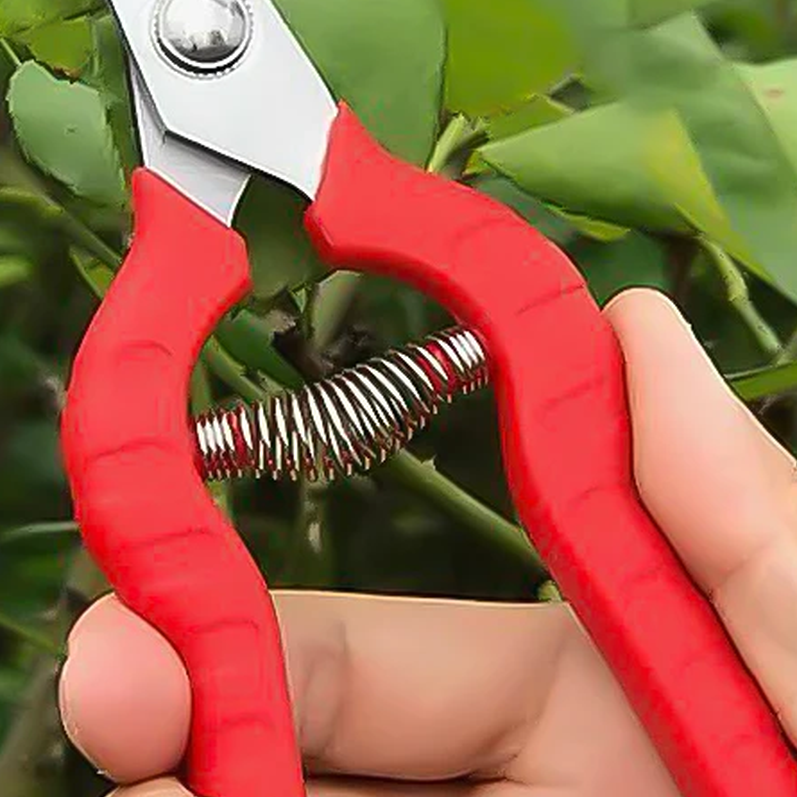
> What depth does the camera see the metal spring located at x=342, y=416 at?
Roughly 273 mm
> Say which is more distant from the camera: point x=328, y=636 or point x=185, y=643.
Point x=328, y=636
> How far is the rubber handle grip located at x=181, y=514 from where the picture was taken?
Roughly 266 mm
